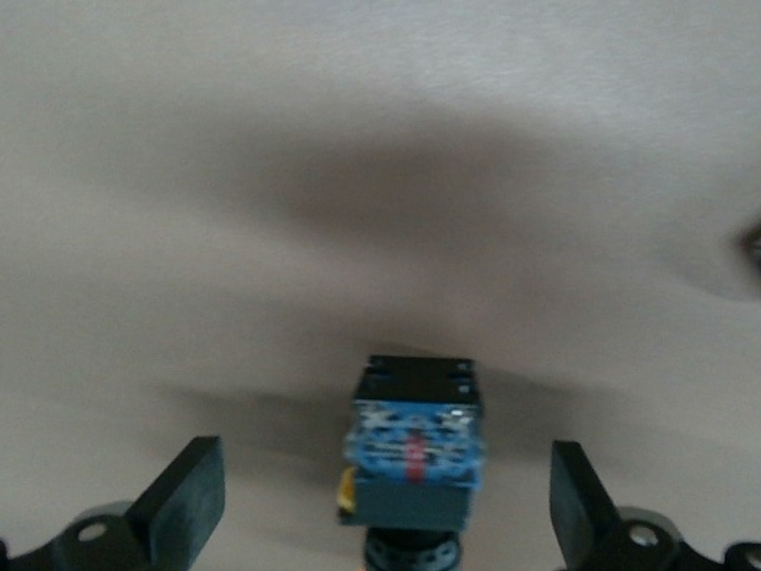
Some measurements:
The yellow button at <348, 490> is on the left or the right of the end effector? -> Hmm, left.
